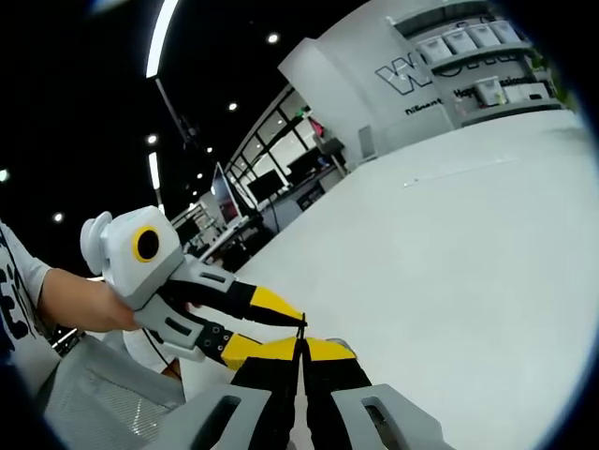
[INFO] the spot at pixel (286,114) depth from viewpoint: 317 centimeters
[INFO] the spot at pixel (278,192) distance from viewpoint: 282 centimeters
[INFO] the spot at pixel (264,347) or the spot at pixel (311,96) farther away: the spot at pixel (311,96)
